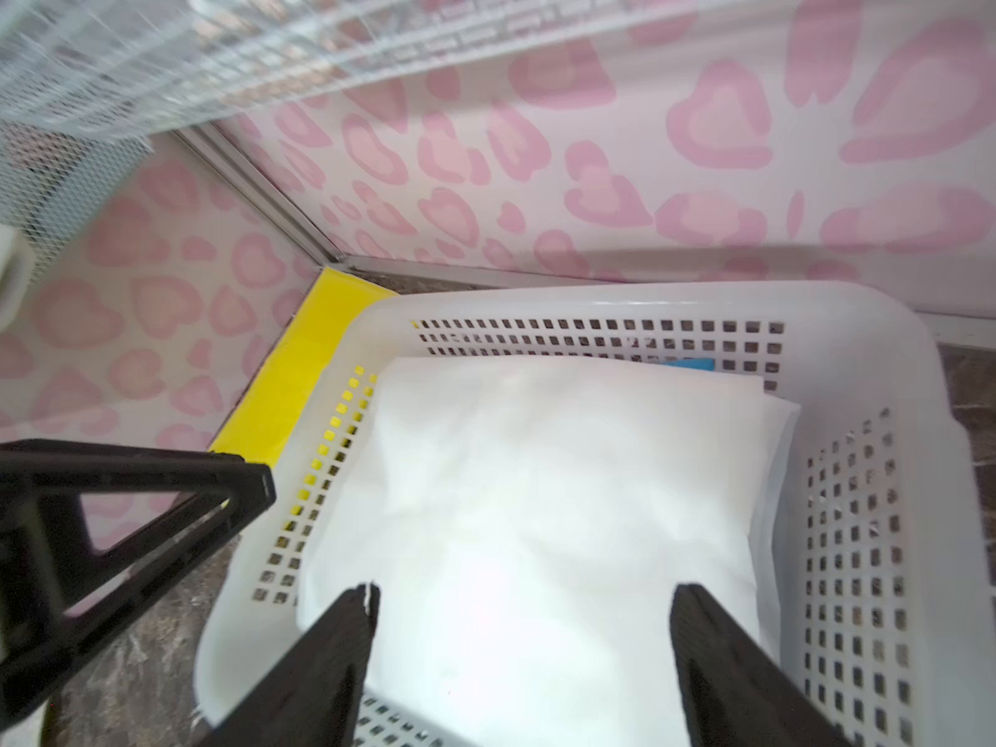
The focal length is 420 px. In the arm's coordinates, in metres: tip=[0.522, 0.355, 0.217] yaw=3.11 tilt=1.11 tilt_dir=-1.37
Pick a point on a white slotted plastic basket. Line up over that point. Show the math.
White slotted plastic basket: pixel (889, 647)
Spot straight below the gripper: (622, 644)
Error right in the image ≈ 0.094 m
Error up in the image ≈ -0.002 m
Image right, in the arm's axes = (cos(yaw), sin(yaw)) = (cos(3.11), sin(3.11)) = (-1.000, 0.032)
Image up, in the arm's axes = (-sin(yaw), cos(yaw)) = (-0.032, -1.000)
Move = error right · image right + error up · image up = 0.094 · (-1.000, 0.032) + (-0.002) · (-0.032, -1.000) = (-0.094, 0.005) m
New position = tip + move = (0.522, 0.355) + (-0.094, 0.005) = (0.428, 0.360) m
Distance to move = √((-0.094)² + 0.005²) = 0.094 m
Lined up already (within 0.02 m)? 0.094 ≥ 0.02, so no
